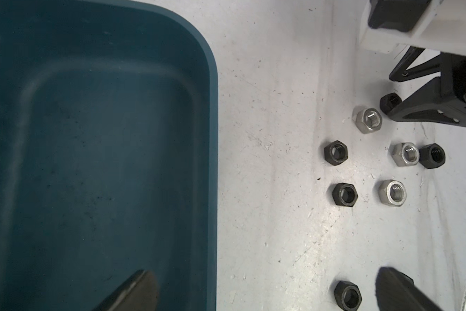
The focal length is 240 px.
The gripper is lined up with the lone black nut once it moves 8.0 centimeters to the right and 12.2 centimeters down.
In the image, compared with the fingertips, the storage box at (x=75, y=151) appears higher.
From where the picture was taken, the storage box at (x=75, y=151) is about 18.7 centimeters away.
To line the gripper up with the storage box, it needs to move 14.6 centimeters to the left.
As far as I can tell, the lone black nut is 21.2 centimeters from the camera.
